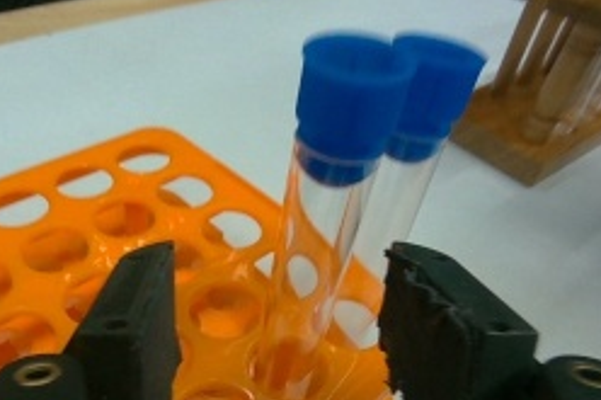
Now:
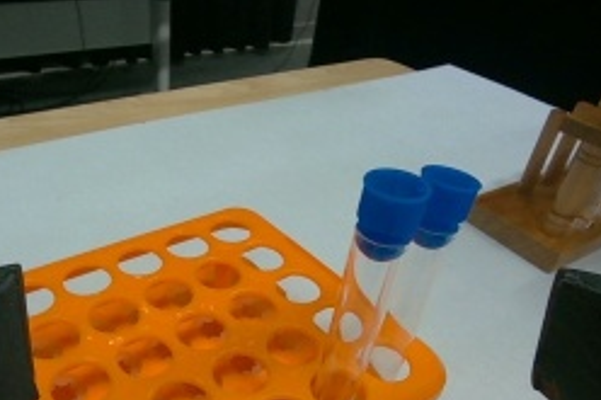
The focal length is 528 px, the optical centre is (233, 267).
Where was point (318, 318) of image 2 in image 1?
[259, 268]
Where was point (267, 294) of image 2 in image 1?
[191, 240]
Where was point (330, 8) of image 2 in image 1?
out of view
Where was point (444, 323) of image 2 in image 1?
hidden
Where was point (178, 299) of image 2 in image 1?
[68, 255]
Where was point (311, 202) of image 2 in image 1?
[253, 119]
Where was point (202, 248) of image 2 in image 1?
[104, 183]
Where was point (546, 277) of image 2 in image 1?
[526, 194]
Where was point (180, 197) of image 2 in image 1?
[94, 122]
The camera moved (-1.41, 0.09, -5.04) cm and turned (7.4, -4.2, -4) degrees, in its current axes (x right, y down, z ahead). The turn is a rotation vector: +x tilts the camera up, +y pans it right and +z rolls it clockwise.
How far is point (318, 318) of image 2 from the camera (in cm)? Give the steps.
Match in image 1: (259, 268)
Lens distortion: small
Corrected for the turn = (259, 268) rotated by (-7.4, 4.2, 4) degrees = (296, 340)
Disparity in x = 296 − 318 = -22 px
Pixels from centre = 296 − 233 = 63 px
Depth = (focal length × move right − pixels from centre × move ahead) ÷ disparity = (528 × (-1.41) − 63 × (-5.04)) ÷ (-22) = (-744.48 − (-317.52)) ÷ (-22) = -426.96 ÷ (-22) = 19.4 cm
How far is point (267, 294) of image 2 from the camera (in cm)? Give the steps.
Match in image 1: (191, 240)
Lens distortion: small
Corrected for the turn = (191, 240) rotated by (-7.4, 4.2, 4) degrees = (229, 307)
Disparity in x = 229 − 267 = -38 px
Pixels from centre = 229 − 233 = -4 px
Depth = (focal length × move right − pixels from centre × move ahead) ÷ disparity = (528 × (-1.41) − (-4) × (-5.04)) ÷ (-38) = (-744.48 − 20.16) ÷ (-38) = -764.64 ÷ (-38) = 20.1 cm
